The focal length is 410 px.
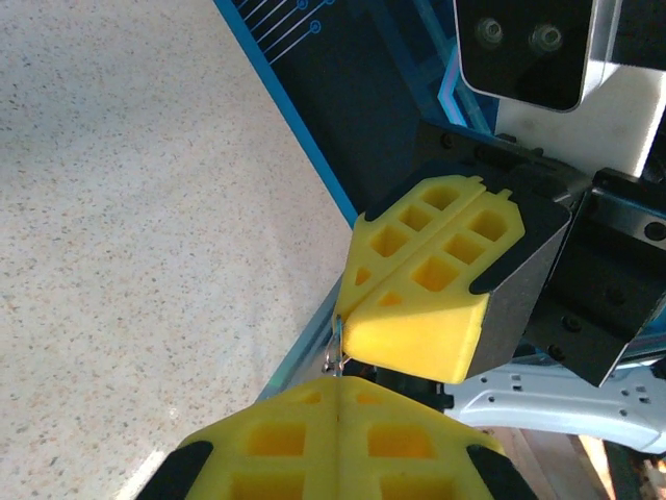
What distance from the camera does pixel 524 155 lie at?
0.138 metres

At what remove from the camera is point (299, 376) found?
0.460 m

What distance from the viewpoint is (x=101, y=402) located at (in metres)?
0.292

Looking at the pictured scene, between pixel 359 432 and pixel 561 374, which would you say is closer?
pixel 359 432

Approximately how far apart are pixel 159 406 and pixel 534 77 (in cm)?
33.6

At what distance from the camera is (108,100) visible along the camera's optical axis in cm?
38.0

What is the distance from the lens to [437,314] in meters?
0.104

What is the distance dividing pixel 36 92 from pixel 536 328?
399 millimetres

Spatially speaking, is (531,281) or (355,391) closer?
(355,391)

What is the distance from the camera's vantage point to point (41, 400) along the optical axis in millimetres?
264

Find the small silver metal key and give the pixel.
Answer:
(335, 351)

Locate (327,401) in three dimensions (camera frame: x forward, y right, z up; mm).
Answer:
(77, -1, -29)

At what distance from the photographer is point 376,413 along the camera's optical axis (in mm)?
72

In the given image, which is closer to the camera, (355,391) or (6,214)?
(355,391)

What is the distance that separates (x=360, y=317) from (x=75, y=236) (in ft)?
0.972

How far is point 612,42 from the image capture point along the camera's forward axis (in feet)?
0.341

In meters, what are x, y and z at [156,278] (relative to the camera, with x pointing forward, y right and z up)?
(0.359, -0.157, -0.026)

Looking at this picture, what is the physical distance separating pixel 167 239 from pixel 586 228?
0.345m
